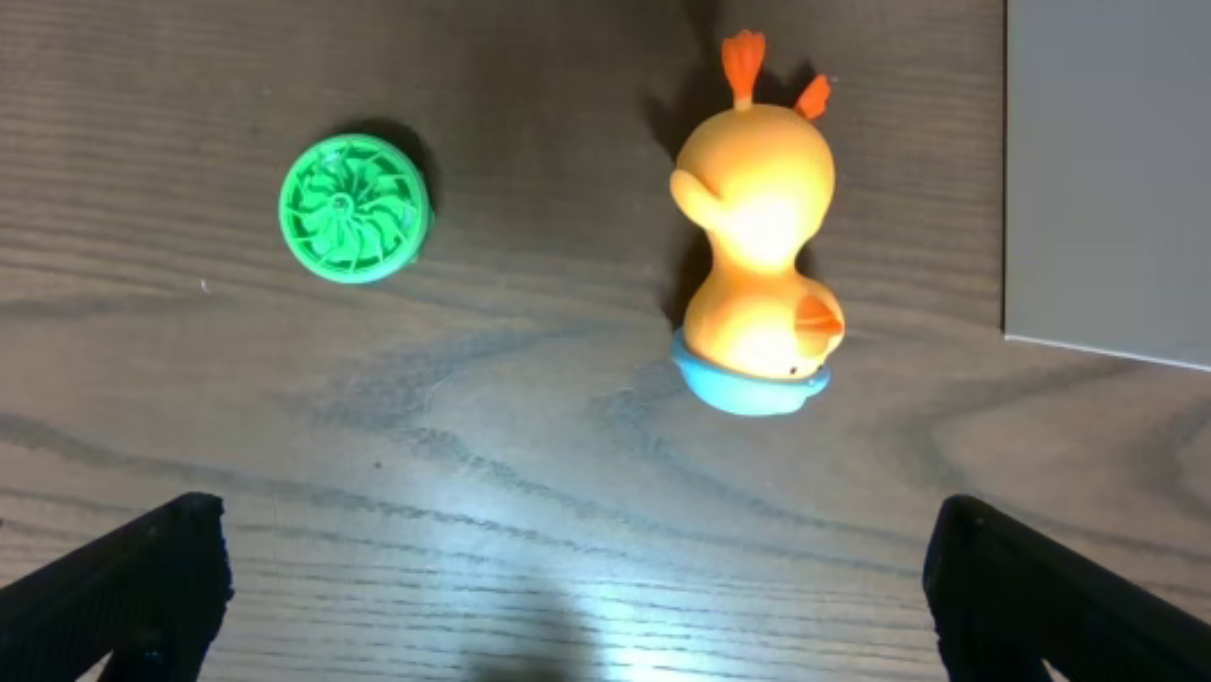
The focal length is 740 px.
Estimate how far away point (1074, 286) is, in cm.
24.9
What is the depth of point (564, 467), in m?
0.282
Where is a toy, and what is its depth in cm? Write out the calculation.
Pixel: (759, 334)
Edges: (754, 34), (759, 413)
Size in the image = √((759 − 754)² + (413 − 34)²) = 379 px
Physical size ≈ 12.2 cm
Depth = focal length × physical size / size in the image = 740 × 12.2 / 379 = 23.8 cm
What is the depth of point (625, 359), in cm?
28.2
